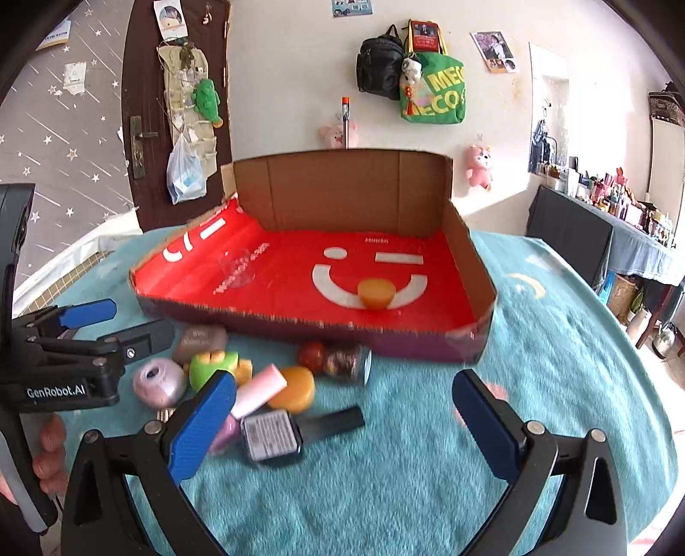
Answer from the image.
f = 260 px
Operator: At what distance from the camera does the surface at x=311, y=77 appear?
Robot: Around 101.9 centimeters.
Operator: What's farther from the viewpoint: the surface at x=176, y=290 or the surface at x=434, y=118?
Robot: The surface at x=434, y=118.
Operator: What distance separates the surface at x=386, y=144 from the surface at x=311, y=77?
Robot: Around 56.9 centimeters.
